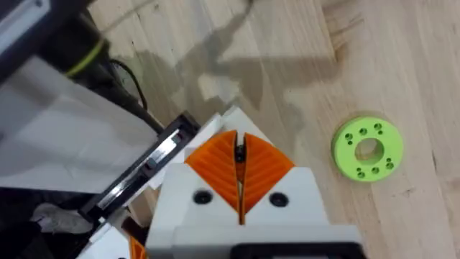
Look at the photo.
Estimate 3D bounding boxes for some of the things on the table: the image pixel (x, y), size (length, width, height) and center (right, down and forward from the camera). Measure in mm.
1. green round disc: [386, 155]; [87, 86, 21]; [182, 25, 354] mm

